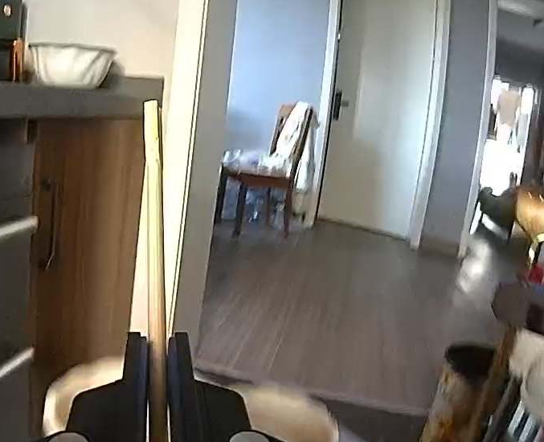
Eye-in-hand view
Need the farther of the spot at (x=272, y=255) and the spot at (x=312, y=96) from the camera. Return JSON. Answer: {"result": "spot at (x=312, y=96)"}
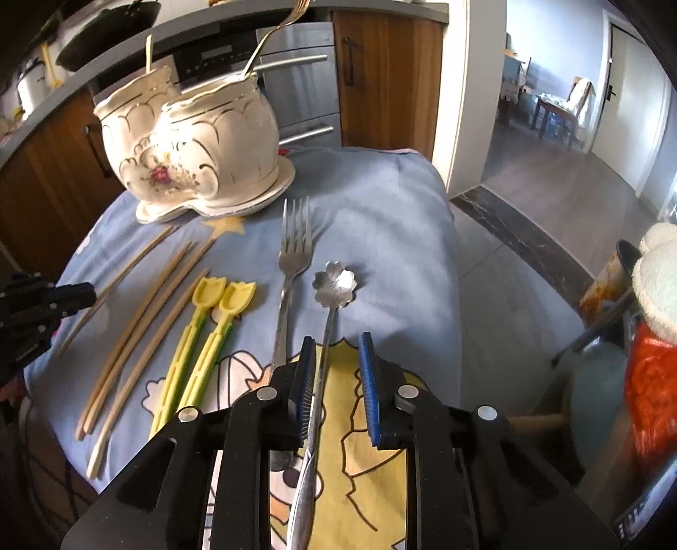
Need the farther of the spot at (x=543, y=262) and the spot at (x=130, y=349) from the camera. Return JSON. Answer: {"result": "spot at (x=543, y=262)"}
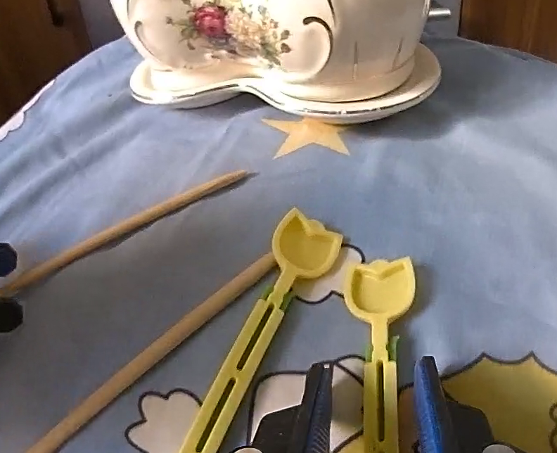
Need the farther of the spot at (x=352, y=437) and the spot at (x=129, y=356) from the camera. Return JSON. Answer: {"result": "spot at (x=129, y=356)"}
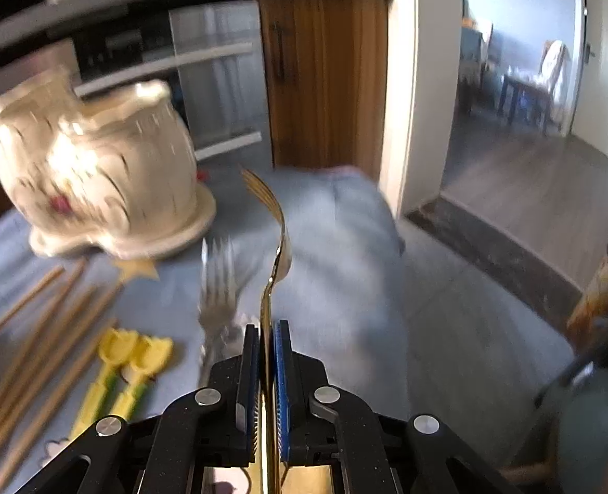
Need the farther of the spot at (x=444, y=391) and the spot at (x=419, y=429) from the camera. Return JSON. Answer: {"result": "spot at (x=444, y=391)"}
